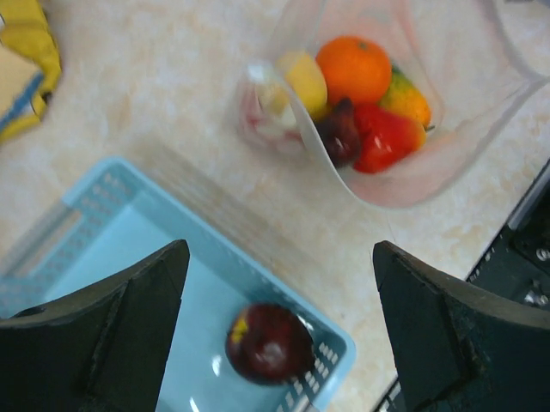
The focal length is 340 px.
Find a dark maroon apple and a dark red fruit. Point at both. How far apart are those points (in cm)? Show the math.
Dark maroon apple: pixel (268, 343), depth ≈ 29.8 cm
Dark red fruit: pixel (337, 130), depth ≈ 28.7 cm
Difference across the image ≈ 19.6 cm
Depth difference = 29.8 - 28.7 = 1.1 cm
Distance = √(difference across the image² + depth difference²) = √(19.6² + 1.1²) = 19.6 cm
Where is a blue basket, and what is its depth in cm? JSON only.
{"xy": [115, 218], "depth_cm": 38.2}
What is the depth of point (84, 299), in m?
0.085
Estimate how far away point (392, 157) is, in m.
0.313
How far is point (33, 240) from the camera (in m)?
0.297
